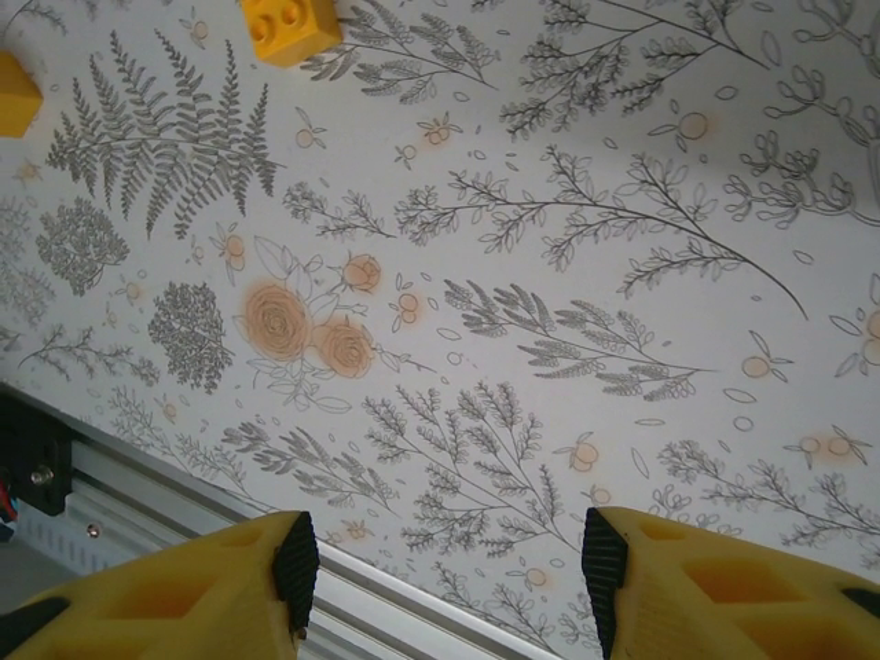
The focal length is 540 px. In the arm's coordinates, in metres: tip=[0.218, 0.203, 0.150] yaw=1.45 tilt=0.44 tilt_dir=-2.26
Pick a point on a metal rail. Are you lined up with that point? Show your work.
Metal rail: pixel (110, 509)
Where the gripper would land: (571, 349)
Gap right in the image ≈ -0.300 m
Gap up in the image ≈ -0.132 m
Image right, in the arm's axes = (cos(yaw), sin(yaw)) = (cos(1.45), sin(1.45)) = (0.121, 0.993)
Image up, in the arm's axes = (-sin(yaw), cos(yaw)) = (-0.993, 0.121)
Move = gap right × image right + gap up × image up = -0.300 × (0.121, 0.993) + (-0.132) × (-0.993, 0.121) = (0.095, -0.314) m
Goal = tip + move = (0.218, 0.203) + (0.095, -0.314) = (0.313, -0.111) m
Length of the move = √(0.095² + (-0.314)²) = 0.328 m
Lined up (within 0.02 m)? 0.328 ≥ 0.02, so no
